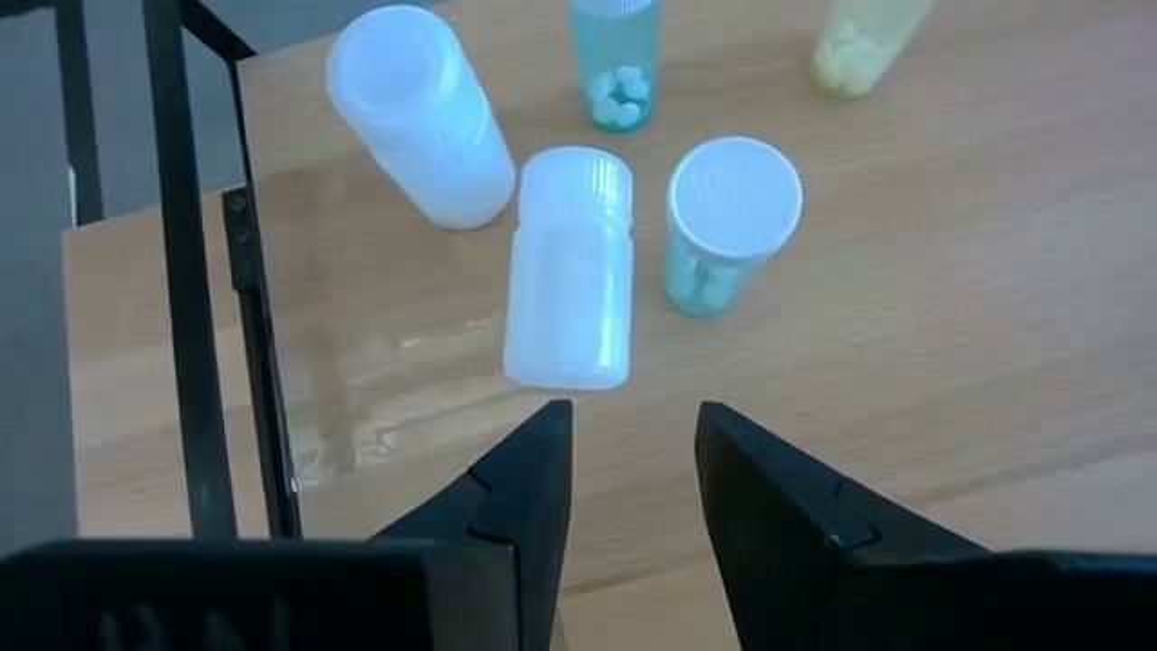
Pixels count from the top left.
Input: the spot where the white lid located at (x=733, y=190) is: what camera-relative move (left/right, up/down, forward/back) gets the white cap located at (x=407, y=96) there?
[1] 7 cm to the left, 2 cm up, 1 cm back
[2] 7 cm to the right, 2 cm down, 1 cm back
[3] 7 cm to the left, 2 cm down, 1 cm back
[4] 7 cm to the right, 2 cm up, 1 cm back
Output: [2]
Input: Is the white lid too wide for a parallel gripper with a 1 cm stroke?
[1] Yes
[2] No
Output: [1]
